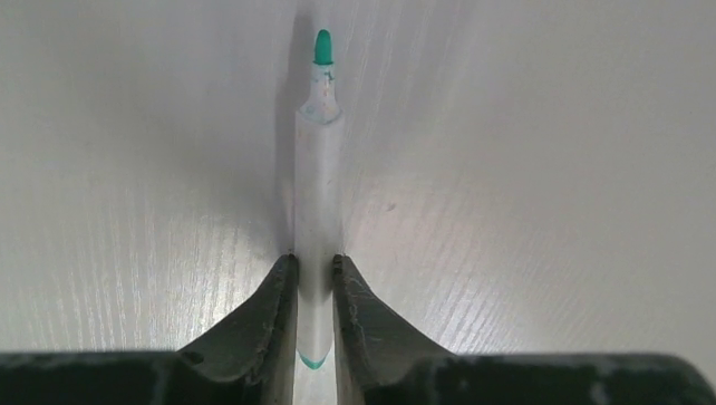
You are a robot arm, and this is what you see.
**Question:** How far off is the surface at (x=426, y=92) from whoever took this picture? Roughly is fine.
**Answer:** ~5 inches

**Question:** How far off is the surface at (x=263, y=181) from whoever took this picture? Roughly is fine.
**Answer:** ~5 inches

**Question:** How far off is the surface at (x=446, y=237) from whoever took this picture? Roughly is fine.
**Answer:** ~6 inches

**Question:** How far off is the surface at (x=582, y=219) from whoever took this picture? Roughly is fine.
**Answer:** ~7 inches

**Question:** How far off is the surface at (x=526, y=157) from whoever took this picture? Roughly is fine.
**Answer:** ~6 inches

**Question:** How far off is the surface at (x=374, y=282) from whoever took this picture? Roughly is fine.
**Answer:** ~7 inches

